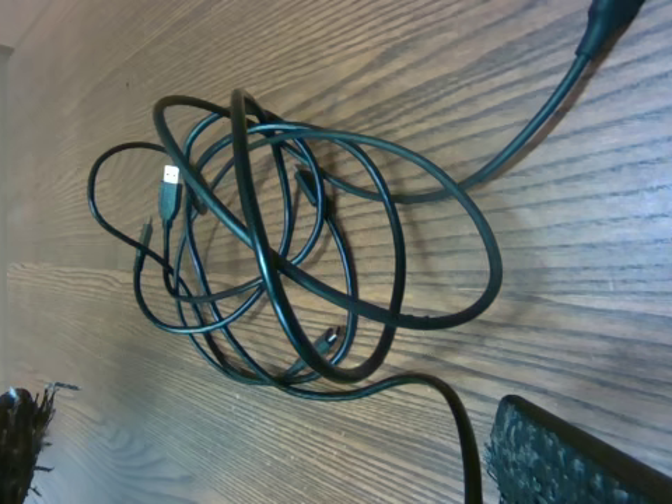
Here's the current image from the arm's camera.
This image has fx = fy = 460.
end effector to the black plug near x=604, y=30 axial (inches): 3.9
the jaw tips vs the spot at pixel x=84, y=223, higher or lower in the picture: lower
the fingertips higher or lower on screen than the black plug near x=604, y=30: lower
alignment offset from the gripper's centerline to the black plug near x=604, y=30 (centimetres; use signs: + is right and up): +11.2, +7.6
